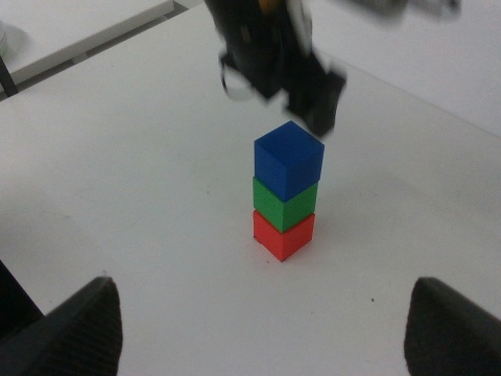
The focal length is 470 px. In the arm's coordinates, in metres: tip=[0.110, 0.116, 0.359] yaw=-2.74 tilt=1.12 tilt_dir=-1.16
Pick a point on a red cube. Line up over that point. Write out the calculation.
Red cube: at (283, 243)
Spot straight below the gripper: below the image
Error right in the image ≈ 0.040 m
Error up in the image ≈ 0.258 m
Image right, in the arm's axes = (cos(yaw), sin(yaw)) = (cos(-2.74), sin(-2.74)) = (-0.920, -0.391)
Image up, in the arm's axes = (-sin(yaw), cos(yaw)) = (0.391, -0.920)
Move = error right × image right + error up × image up = 0.040 × (-0.920, -0.391) + 0.258 × (0.391, -0.920) = (0.064, -0.253) m
Target = tip + move = (0.110, 0.116) + (0.064, -0.253) = (0.174, -0.137) m
Length of the move = √(0.064² + (-0.253)²) = 0.261 m
Lined up to begin with (within 0.02 m)? 0.261 ≥ 0.02, so no
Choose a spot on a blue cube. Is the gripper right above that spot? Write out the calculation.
Blue cube: at (287, 149)
Spot straight below the gripper: below the image
Error right in the image ≈ 0.037 m
Error up in the image ≈ 0.279 m
Image right, in the arm's axes = (cos(yaw), sin(yaw)) = (cos(-2.74), sin(-2.74)) = (-0.920, -0.391)
Image up, in the arm's axes = (-sin(yaw), cos(yaw)) = (0.391, -0.920)
Move = error right × image right + error up × image up = 0.037 × (-0.920, -0.391) + 0.279 × (0.391, -0.920) = (0.075, -0.271) m
Target = tip + move = (0.110, 0.116) + (0.075, -0.271) = (0.185, -0.155) m
Length of the move = √(0.075² + (-0.271)²) = 0.281 m
Lined up (within 0.02 m)? 0.281 ≥ 0.02, so no
